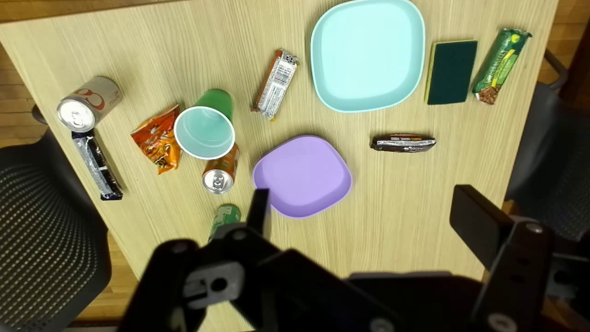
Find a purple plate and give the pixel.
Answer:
(302, 177)

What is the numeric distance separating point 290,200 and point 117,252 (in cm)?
159.4

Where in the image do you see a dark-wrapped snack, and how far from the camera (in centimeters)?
[403,143], 65.4 centimeters

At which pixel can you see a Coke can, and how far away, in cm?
(104, 94), 54.6 cm

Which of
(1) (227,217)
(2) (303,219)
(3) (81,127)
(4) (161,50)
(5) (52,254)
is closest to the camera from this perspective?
(3) (81,127)

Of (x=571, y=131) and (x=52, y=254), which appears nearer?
(x=52, y=254)

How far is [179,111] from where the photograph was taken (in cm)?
61.5

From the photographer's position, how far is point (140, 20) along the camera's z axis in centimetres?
53.8

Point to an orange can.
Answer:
(226,164)

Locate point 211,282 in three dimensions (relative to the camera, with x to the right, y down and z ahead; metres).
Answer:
(-0.027, 0.037, 0.104)

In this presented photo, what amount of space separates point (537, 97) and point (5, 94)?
6.127 ft

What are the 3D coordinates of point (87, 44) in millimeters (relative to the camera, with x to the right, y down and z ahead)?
(-347, -194, 553)

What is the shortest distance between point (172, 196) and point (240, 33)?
0.380 meters

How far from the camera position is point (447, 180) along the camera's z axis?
73.9cm

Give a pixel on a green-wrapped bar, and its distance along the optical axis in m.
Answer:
(501,67), 0.583 m

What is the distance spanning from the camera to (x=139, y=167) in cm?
68.6

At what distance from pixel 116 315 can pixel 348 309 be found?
2.643 m

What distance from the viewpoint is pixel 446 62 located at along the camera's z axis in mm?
579

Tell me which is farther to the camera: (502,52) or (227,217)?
(227,217)

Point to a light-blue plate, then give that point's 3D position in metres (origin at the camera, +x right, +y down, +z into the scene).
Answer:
(368,55), at (0.121, -0.184, 0.581)

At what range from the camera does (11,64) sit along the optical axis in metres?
1.268

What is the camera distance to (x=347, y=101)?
62.1 centimetres

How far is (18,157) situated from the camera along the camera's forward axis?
2.636 ft
